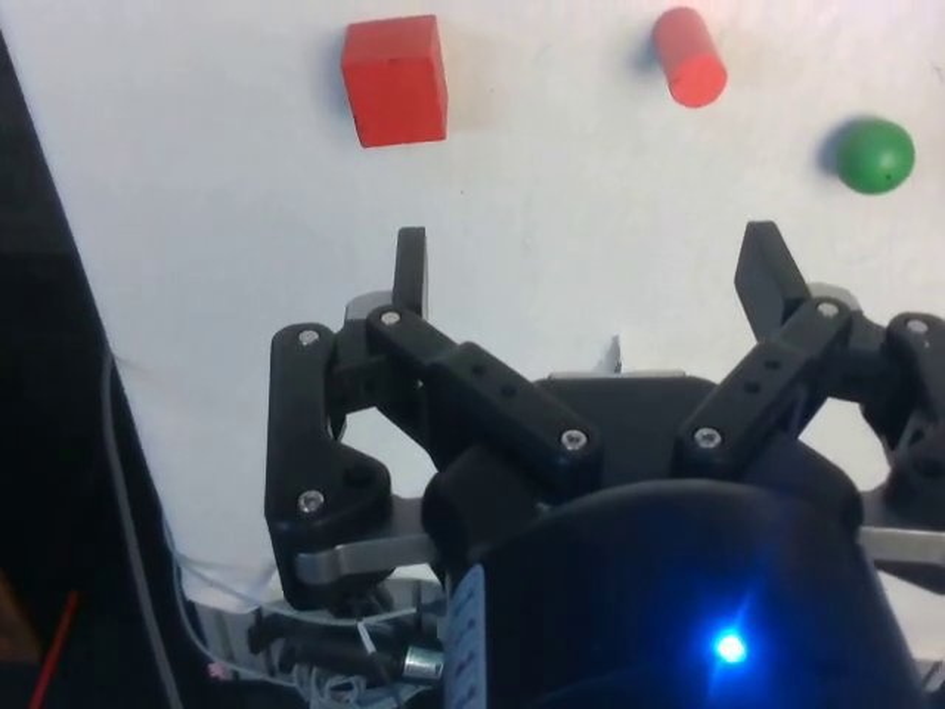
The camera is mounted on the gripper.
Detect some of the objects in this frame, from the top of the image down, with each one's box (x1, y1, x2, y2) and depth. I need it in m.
red cylinder: [653, 7, 726, 108]; 0.456 m
red cube: [341, 15, 447, 148]; 0.469 m
green ball: [837, 118, 915, 193]; 0.520 m

